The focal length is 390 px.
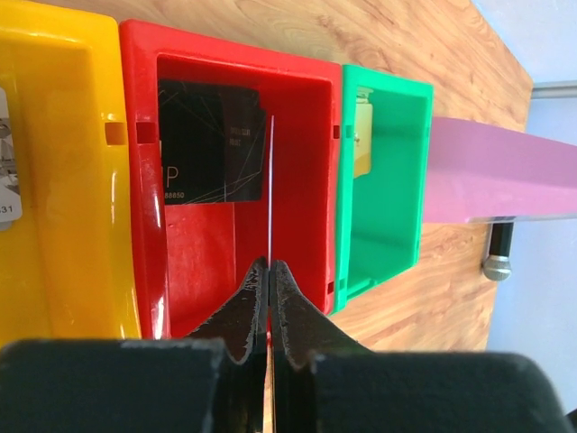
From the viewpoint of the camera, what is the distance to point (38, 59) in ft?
0.399

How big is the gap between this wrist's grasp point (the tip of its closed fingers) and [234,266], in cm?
12.7

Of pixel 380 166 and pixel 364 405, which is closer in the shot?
pixel 364 405

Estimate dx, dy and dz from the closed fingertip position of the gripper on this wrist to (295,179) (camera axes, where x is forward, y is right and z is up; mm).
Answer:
(76, 11, 40)

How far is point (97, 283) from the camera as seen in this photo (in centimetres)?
13.4

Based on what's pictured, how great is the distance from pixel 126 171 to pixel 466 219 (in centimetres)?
40.5

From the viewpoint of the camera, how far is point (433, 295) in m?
0.600

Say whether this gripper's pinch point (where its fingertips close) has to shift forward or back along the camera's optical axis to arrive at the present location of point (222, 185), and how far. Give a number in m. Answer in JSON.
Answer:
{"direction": "forward", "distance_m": 0.062}

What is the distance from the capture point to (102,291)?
133mm

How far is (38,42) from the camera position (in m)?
0.103

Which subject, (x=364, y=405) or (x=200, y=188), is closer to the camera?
(x=364, y=405)

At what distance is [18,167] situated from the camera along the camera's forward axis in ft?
0.529

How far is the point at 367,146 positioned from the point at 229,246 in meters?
0.136

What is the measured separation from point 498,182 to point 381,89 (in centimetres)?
20.9

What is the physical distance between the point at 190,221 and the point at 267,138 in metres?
0.069

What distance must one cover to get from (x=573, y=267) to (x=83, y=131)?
40.08 inches

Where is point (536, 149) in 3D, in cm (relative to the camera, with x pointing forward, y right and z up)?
(37.8, 23.6, 6.4)

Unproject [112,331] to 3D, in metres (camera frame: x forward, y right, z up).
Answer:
(0.134, -0.062, -0.041)

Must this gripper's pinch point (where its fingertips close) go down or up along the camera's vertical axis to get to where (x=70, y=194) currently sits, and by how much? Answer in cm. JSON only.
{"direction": "up", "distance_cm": 2.7}

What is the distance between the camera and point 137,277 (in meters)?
0.136

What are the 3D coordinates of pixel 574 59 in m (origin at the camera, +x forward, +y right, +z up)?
(0.721, 0.517, 0.285)

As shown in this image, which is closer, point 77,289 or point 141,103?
point 141,103

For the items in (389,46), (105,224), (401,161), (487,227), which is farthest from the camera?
(487,227)

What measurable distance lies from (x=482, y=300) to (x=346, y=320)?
560mm

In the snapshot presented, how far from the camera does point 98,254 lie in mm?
129

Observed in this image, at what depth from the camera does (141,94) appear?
12.5 centimetres

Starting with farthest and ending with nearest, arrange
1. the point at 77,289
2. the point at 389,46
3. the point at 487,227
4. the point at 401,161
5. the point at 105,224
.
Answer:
the point at 487,227
the point at 389,46
the point at 401,161
the point at 77,289
the point at 105,224
